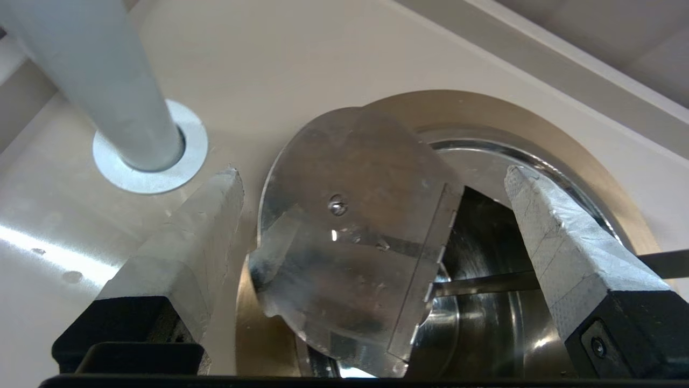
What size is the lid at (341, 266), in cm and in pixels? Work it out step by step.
Physical size ≈ 13.2 cm
Edges: (319, 351), (383, 115)
Apparent size = √((383 - 319)² + (351 - 115)²) = 245 px
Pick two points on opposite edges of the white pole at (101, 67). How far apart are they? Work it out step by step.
Physical size ≈ 3.5 cm
Edges: (68, 98), (137, 36)
Apparent size = √((137 - 68)² + (98 - 36)²) = 93 px
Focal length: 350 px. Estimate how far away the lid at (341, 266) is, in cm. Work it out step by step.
Depth = focal length × physical size / apparent size = 350 × 13.2 / 245 = 18.9 cm
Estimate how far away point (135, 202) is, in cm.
19.1
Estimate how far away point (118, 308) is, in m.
0.071
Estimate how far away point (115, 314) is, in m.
0.070
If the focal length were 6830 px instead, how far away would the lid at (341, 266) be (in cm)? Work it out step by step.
Depth = focal length × physical size / apparent size = 6830 × 13.2 / 245 = 368.0 cm
